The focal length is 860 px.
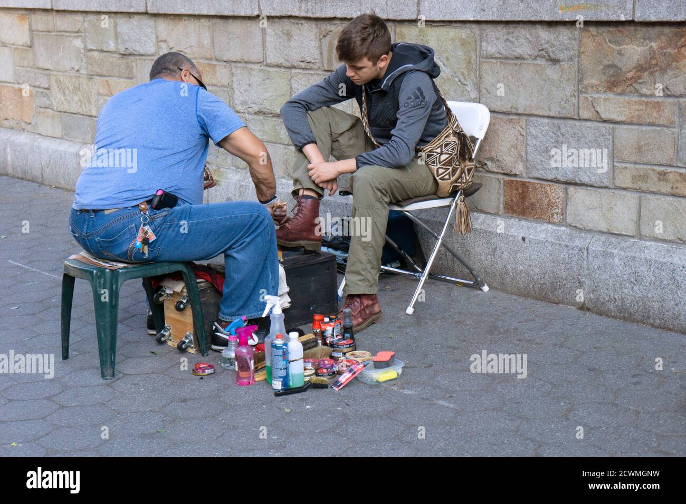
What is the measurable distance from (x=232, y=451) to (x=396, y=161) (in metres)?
1.90

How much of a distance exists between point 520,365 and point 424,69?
1.68 m

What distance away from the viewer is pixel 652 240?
454 cm

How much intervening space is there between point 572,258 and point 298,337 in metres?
1.65

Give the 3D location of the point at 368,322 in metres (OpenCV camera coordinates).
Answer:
(0.13, 0.38, 4.61)

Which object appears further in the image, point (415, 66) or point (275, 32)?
point (275, 32)

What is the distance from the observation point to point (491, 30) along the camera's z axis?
4.98 metres

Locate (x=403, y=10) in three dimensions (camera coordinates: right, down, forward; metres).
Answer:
(0.38, -1.51, 5.38)

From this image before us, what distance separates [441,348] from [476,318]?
492 mm

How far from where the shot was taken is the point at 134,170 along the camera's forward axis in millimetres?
4105

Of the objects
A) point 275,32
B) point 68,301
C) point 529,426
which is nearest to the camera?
point 529,426

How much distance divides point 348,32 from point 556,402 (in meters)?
2.20

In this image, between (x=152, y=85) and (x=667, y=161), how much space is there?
2.63m

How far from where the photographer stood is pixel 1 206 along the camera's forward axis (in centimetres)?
770

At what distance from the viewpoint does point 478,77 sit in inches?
202

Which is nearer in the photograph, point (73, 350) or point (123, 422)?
point (123, 422)

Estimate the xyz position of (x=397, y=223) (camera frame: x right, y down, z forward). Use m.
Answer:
(0.34, -0.18, 5.45)

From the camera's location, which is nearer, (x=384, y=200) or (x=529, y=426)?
(x=529, y=426)

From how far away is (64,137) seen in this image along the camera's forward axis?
27.9 feet

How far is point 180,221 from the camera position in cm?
409

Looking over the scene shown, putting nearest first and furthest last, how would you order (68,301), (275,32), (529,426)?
1. (529,426)
2. (68,301)
3. (275,32)

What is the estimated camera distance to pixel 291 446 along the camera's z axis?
133 inches

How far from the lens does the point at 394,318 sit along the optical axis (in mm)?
4789
